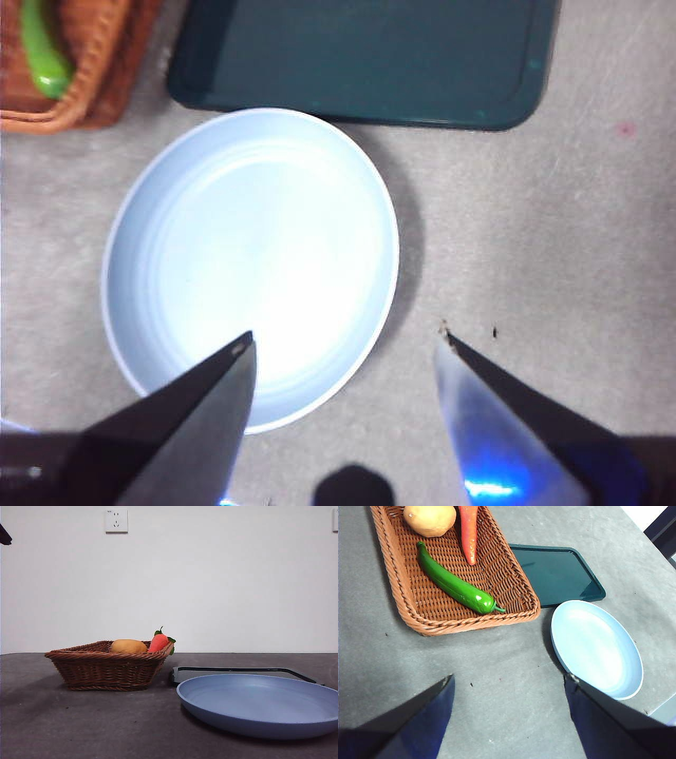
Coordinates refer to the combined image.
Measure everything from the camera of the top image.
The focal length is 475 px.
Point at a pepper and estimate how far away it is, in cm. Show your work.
Pixel: (42, 54)
Opposite edges: (26, 55), (58, 43)
Apparent size = √((58 - 26)² + (55 - 43)²) = 34 px
Physical size ≈ 2.5 cm
Distance = focal length · physical size / apparent size = 475 · 2.5 / 34 = 34.9 cm
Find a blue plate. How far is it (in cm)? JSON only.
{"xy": [254, 265], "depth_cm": 31.1}
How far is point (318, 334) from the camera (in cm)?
28.9
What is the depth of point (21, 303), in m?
0.363
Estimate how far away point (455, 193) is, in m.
0.284
